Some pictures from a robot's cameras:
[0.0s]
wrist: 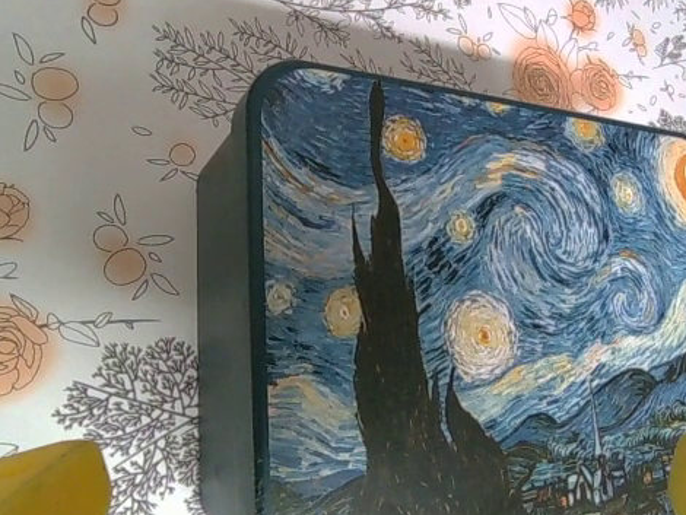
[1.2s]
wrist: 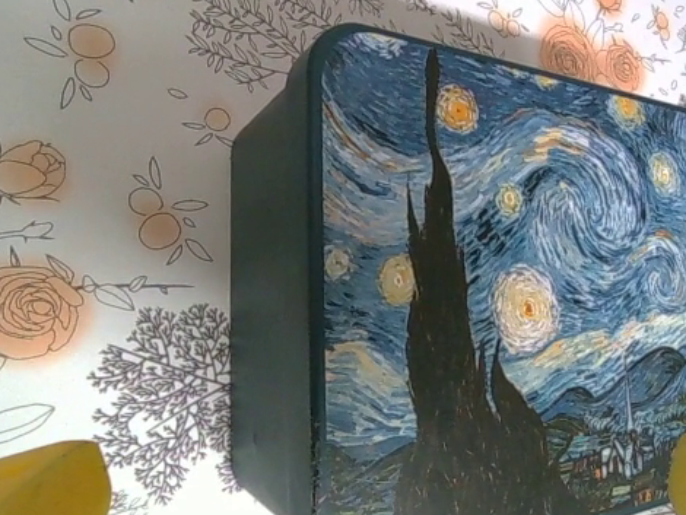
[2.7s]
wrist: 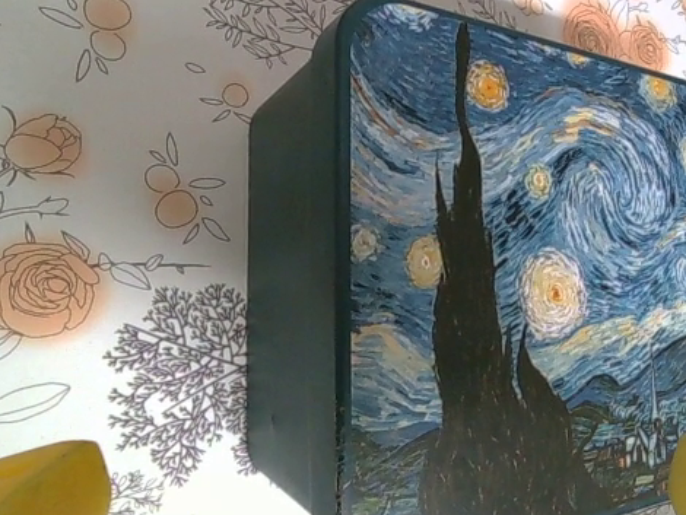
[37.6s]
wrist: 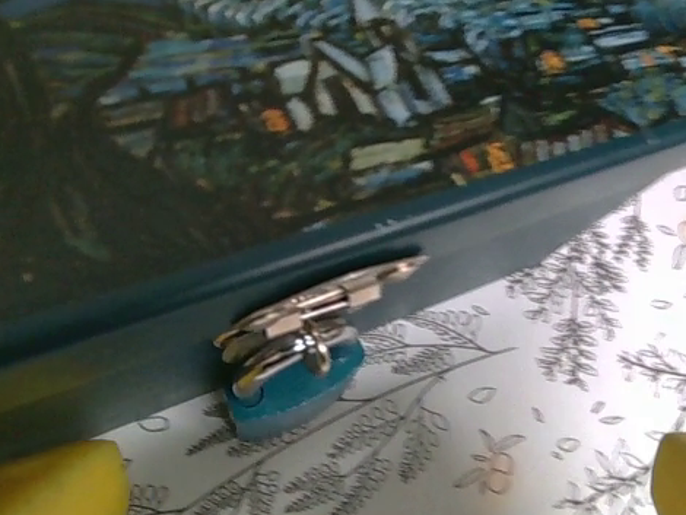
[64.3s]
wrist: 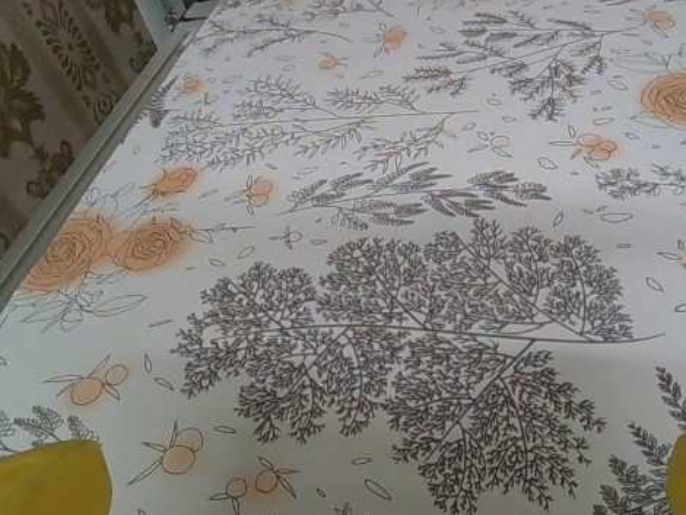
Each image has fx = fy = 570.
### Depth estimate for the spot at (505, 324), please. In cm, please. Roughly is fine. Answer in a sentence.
Measured from the camera, the spot at (505, 324) is 19 centimeters away.

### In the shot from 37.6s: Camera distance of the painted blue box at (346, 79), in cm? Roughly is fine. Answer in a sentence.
The image puts the painted blue box at (346, 79) at a depth of 6 centimeters.

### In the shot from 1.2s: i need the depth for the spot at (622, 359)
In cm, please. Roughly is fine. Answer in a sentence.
The camera is separated from the spot at (622, 359) by 16 centimeters.

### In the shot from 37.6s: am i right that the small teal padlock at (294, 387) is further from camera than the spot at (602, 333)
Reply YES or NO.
NO.

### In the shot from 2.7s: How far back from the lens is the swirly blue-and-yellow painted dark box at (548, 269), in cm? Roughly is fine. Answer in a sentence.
Relative to the camera, the swirly blue-and-yellow painted dark box at (548, 269) sits at a depth of 14 centimeters.

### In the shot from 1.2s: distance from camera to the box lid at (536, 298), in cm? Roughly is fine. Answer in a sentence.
The image puts the box lid at (536, 298) at a depth of 15 centimeters.

